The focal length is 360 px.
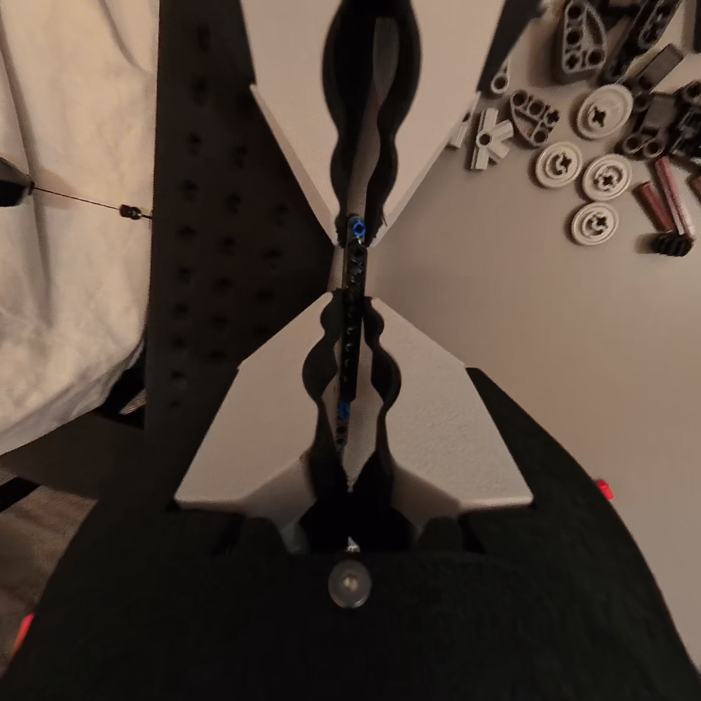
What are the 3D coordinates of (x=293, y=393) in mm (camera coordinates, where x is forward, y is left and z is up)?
(88, 14, -10)

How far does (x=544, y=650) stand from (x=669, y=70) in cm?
19.7

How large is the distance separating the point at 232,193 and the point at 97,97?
0.308 feet

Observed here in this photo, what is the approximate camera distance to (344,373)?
0.502ft

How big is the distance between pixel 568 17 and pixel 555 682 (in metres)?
0.202

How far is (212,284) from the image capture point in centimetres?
19.4

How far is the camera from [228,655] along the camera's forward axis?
45mm

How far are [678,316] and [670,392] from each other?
4.0cm

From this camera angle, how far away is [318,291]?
0.631ft

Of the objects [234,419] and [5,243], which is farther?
[5,243]

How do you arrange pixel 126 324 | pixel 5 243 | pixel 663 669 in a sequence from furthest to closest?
pixel 126 324
pixel 5 243
pixel 663 669

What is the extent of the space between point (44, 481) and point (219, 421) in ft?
1.249

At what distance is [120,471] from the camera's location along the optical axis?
317 millimetres

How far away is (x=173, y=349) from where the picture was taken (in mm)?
213

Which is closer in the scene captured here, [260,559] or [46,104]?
[260,559]

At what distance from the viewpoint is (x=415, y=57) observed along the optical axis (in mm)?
89

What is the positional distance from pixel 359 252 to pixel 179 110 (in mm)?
119

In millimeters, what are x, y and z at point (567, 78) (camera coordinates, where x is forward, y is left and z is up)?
(138, -88, 111)

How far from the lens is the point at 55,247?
7.90 inches

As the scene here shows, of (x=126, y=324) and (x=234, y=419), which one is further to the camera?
(x=126, y=324)

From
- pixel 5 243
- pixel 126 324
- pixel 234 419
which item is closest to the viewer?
pixel 234 419

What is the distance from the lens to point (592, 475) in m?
0.201

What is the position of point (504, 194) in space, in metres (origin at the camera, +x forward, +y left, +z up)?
(0.165, -0.073, 0.075)
